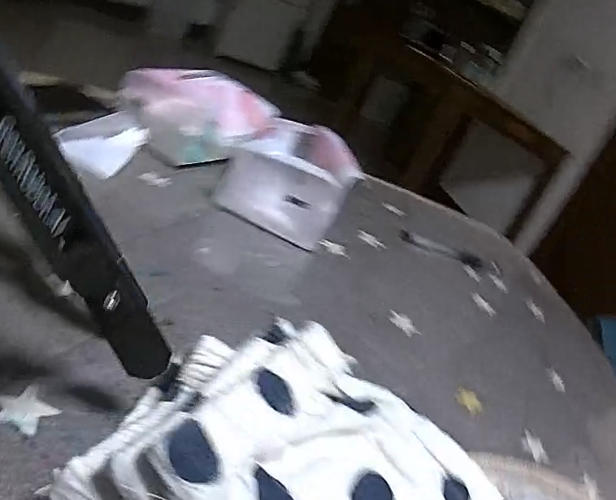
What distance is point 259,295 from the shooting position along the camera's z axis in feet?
1.175

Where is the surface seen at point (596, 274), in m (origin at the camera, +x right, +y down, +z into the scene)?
(1.267, 0.042, 2.429)

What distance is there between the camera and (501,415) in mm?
388

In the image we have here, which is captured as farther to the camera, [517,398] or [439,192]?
[439,192]

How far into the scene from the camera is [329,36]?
184.64 inches

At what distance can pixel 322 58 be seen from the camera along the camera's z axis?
465.4 cm

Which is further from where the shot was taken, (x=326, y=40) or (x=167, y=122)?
(x=326, y=40)

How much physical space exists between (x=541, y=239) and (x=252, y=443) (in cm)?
278.7

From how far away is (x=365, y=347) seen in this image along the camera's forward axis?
36.6 centimetres

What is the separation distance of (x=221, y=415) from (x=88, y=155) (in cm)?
29.3

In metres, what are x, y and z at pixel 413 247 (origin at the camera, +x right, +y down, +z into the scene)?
(0.100, -0.005, 0.570)

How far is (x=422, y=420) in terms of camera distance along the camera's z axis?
0.240 metres

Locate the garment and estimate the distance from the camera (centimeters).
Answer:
(306, 498), 16.6 centimeters

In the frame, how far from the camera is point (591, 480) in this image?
1.267 ft

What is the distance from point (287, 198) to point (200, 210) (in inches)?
2.46

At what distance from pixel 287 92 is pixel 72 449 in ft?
13.649

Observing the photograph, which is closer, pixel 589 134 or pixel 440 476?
pixel 440 476

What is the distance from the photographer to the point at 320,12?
4600 millimetres
